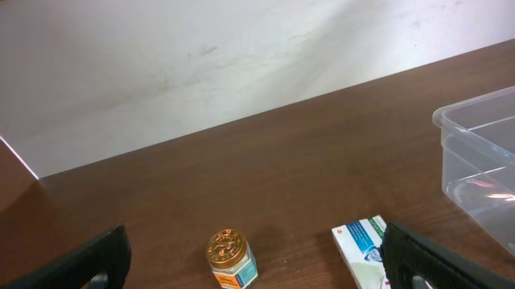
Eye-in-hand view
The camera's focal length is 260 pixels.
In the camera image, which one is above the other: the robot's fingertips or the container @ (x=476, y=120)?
The container @ (x=476, y=120) appears above the robot's fingertips in the camera image.
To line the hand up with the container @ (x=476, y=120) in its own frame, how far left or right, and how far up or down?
Aligning the claw with the container @ (x=476, y=120) in the gripper's own frame takes 22.8 cm to the right and 2.4 cm down.
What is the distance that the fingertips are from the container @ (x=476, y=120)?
29.4 cm away.
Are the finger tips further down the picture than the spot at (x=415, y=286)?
No.
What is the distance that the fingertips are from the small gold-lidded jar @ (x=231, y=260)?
15.8 cm away.
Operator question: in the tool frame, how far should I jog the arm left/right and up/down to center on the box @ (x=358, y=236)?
The alignment correction needed for the box @ (x=358, y=236) in the tool frame is 9.5 cm to the right and 11.4 cm down.
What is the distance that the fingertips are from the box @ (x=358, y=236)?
18.6 cm away.
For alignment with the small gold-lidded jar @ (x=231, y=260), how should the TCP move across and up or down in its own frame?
Move the gripper 2.4 cm to the left and 12.5 cm down.
